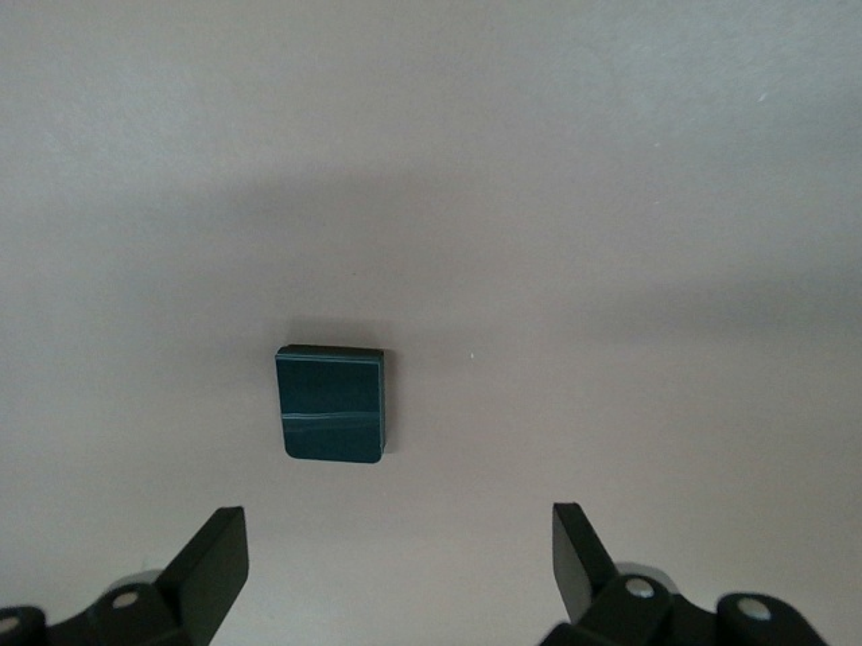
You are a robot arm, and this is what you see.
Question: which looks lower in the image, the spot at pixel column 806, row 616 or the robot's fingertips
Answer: The spot at pixel column 806, row 616.

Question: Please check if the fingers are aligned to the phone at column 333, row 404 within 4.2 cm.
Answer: Nope.

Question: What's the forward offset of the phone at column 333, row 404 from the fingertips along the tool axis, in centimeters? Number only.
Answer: 18.8

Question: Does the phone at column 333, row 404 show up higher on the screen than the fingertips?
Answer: Yep.

